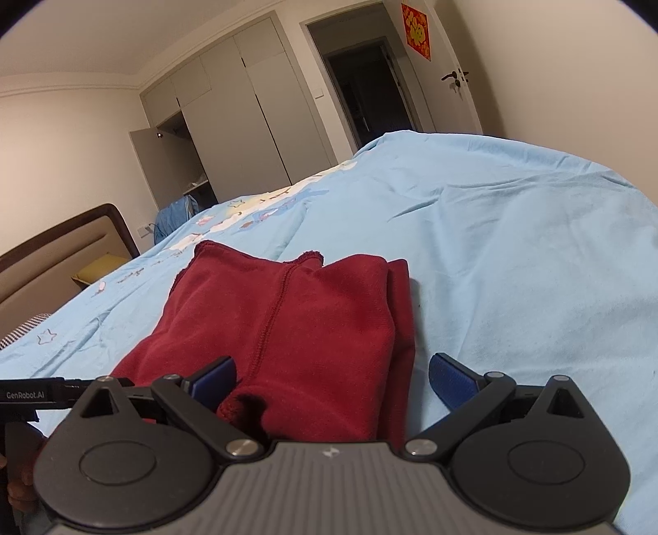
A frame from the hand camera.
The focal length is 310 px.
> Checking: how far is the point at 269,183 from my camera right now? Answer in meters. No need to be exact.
2.9m
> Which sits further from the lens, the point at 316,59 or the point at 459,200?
The point at 316,59
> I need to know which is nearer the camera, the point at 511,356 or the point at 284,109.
The point at 511,356
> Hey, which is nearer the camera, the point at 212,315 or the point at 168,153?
The point at 212,315
